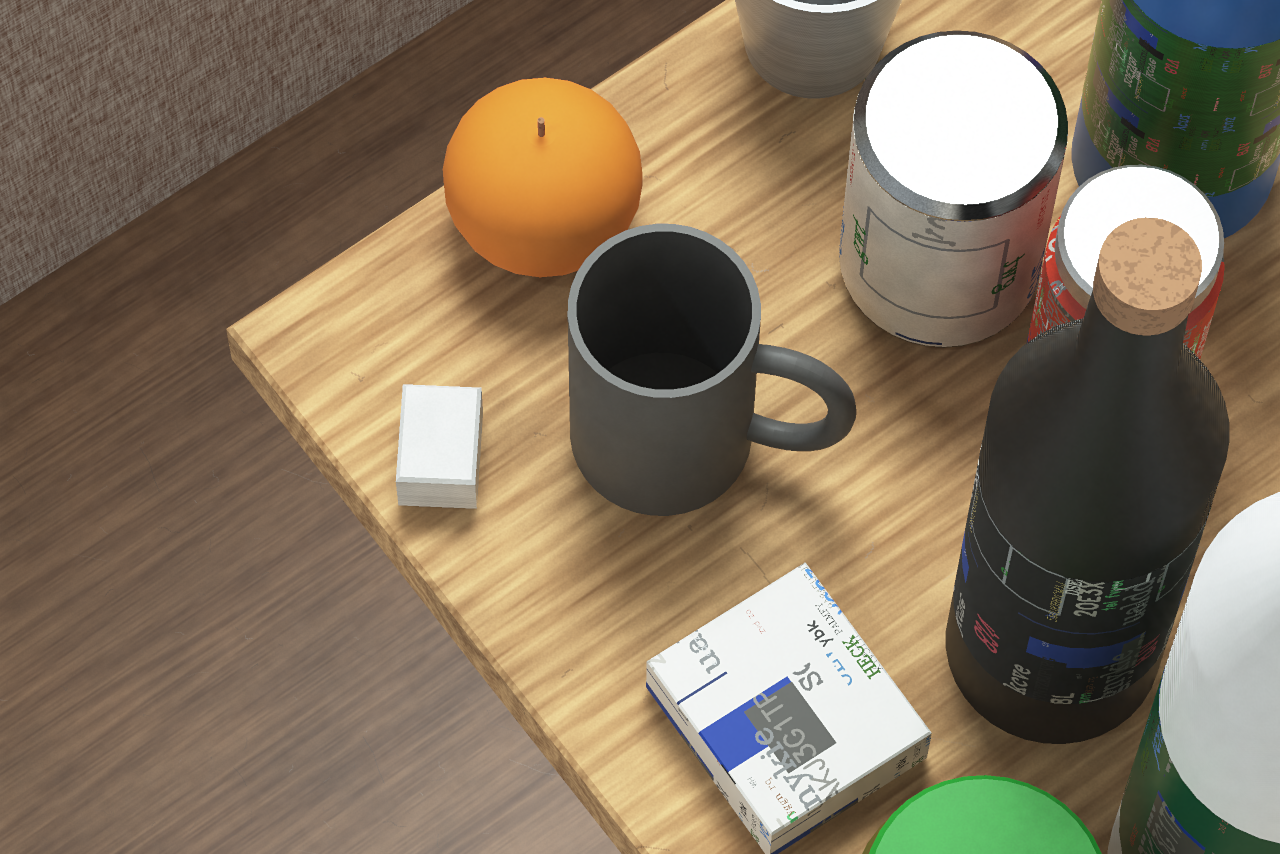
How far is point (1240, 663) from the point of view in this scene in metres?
1.260

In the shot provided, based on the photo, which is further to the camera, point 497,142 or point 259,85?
point 259,85

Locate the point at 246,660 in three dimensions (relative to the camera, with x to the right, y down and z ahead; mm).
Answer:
(-199, 118, 2185)

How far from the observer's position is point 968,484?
155.1cm

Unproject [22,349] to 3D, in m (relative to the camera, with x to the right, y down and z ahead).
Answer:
(-0.322, -0.040, 2.255)

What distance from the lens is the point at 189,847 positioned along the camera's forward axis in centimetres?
214.4

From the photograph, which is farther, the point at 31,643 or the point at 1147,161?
the point at 31,643

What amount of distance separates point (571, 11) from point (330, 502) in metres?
0.314

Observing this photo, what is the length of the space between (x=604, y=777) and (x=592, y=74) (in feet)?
2.875

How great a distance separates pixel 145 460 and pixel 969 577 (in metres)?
0.868

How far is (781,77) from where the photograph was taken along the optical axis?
5.257 feet

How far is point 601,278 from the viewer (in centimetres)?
149.1

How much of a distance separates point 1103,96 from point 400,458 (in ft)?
0.917

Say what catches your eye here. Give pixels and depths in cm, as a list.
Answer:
- box [787, 710]: 148.7 cm
- mug [671, 339]: 155.7 cm

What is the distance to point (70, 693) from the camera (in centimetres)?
217.7

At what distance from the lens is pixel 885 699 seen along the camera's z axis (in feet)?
4.884

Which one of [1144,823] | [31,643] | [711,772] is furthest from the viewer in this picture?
[31,643]

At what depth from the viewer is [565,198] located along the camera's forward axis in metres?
1.530
